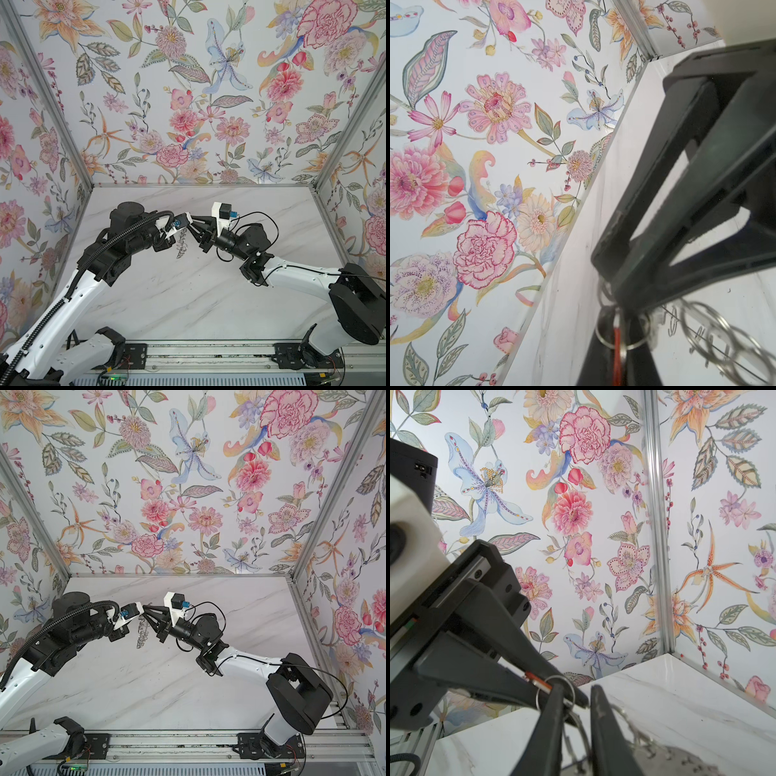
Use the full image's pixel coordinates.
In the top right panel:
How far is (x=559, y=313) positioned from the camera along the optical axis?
1.826 feet

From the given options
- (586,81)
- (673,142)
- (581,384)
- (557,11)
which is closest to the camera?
(581,384)

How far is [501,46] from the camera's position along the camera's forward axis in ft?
1.842

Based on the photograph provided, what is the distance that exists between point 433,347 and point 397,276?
161mm

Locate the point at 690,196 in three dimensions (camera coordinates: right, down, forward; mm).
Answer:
(33, 1, 70)

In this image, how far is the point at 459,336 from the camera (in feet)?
1.882

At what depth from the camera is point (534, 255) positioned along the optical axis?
65.8 cm

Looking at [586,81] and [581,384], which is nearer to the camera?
[581,384]

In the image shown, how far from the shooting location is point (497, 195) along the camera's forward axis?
0.594 metres

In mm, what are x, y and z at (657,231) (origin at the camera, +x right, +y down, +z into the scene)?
(24, 12, 75)

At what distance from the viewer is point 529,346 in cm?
57.6

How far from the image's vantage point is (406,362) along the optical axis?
524 millimetres

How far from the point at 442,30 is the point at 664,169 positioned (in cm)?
57.7

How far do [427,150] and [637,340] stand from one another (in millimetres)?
546

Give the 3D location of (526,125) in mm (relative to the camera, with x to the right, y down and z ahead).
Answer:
(-135, -159, 619)

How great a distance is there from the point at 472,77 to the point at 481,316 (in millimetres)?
498

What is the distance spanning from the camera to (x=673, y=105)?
9.4cm

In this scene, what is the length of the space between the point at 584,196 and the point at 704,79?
2.104ft

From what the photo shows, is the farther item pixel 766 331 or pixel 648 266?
pixel 766 331

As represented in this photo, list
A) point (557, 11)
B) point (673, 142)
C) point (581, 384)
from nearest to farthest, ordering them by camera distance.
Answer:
point (581, 384), point (673, 142), point (557, 11)

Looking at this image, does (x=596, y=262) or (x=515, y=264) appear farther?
(x=515, y=264)

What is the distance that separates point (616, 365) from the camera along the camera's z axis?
6.8 centimetres

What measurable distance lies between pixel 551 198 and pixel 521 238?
0.401 ft
